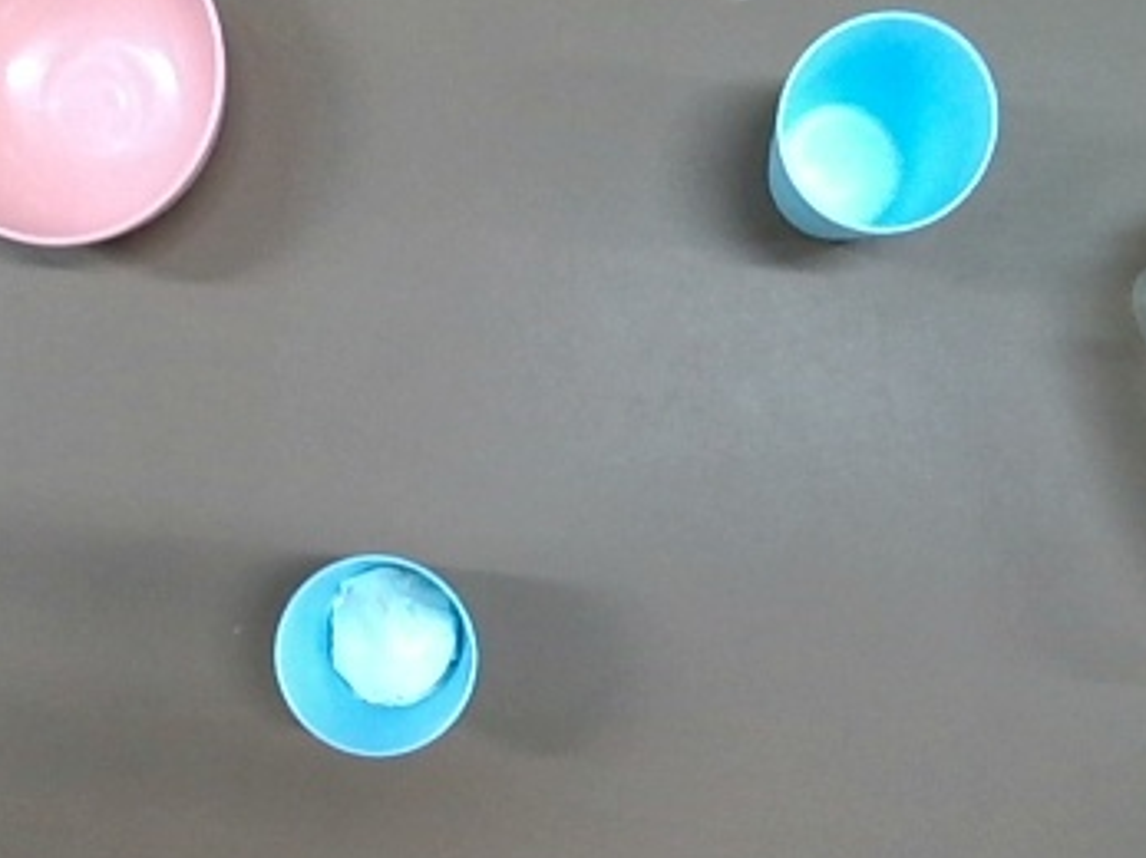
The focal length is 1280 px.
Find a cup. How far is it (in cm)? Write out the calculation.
Pixel: (890, 117)
Opposite edges: (883, 11), (883, 232)
Size in the image = 232 − 11 = 221 px
Physical size ≈ 8.7 cm
Distance from the camera = focal length × physical size ÷ size in the image = 1280 × 8.7 ÷ 221 = 50.4 cm
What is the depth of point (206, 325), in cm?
55.6
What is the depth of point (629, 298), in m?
0.54
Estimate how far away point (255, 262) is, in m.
0.55
